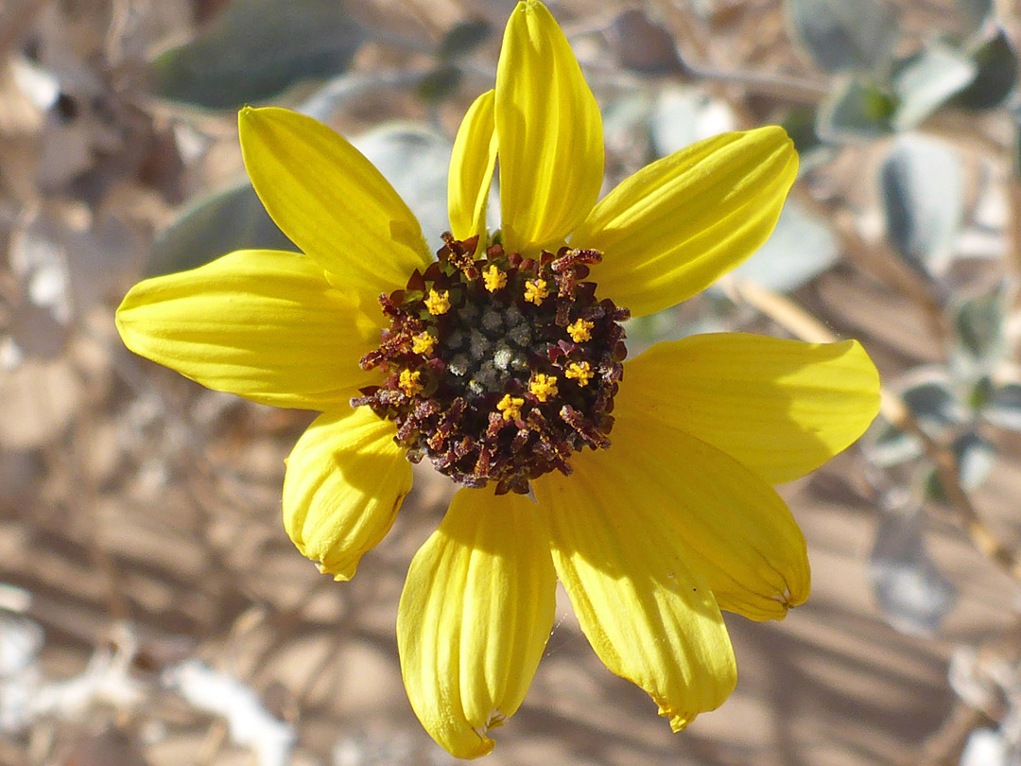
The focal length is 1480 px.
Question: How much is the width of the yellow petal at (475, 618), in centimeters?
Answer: 0.8 cm

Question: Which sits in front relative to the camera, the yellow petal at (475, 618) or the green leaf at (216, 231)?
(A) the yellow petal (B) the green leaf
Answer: (A) the yellow petal

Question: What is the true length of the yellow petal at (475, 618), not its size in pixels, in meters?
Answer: 0.015 m

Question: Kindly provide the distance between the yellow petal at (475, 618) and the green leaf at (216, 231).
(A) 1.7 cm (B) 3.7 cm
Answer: (B) 3.7 cm

